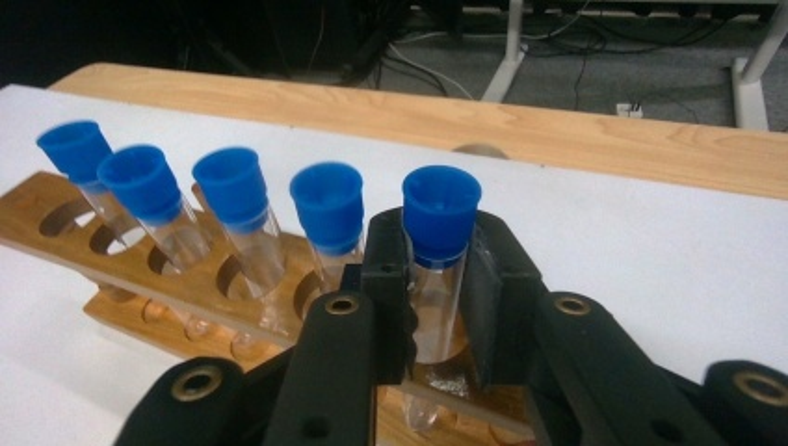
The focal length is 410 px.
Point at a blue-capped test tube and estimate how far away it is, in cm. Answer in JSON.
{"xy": [227, 175], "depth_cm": 10.6}
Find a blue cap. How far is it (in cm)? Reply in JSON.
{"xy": [326, 184], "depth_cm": 9.3}
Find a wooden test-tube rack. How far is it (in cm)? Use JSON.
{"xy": [41, 207], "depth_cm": 16.4}
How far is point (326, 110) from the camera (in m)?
0.389
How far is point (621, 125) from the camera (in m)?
0.319
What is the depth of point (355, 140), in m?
0.315
